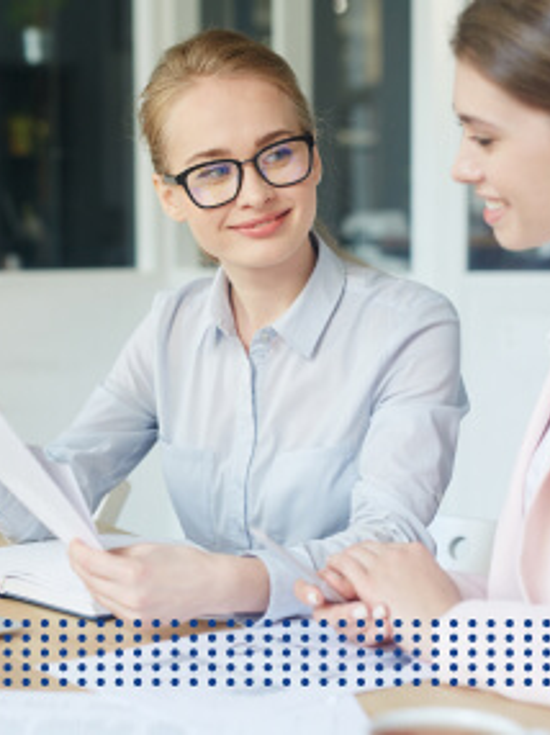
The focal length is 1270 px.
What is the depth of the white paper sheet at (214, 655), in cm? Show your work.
Edges: (42, 665), (425, 665)
True span: about 33.4 cm
Span in pixels = 425 - 42 = 383 px
Distance from the camera = focal length * true span / span in pixels = 1270 * 33.4 / 383 = 110.8 cm
